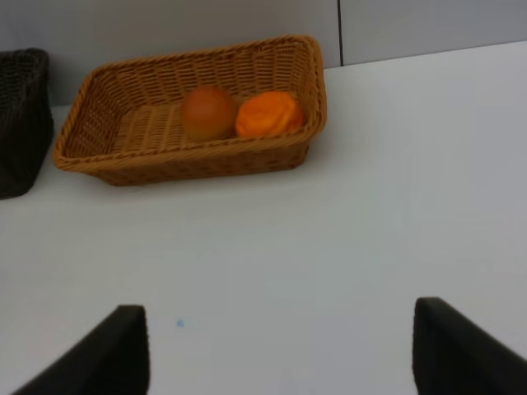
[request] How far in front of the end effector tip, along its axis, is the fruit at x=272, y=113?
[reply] Approx. 16.2 in.
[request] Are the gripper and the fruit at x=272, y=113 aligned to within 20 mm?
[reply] Nope
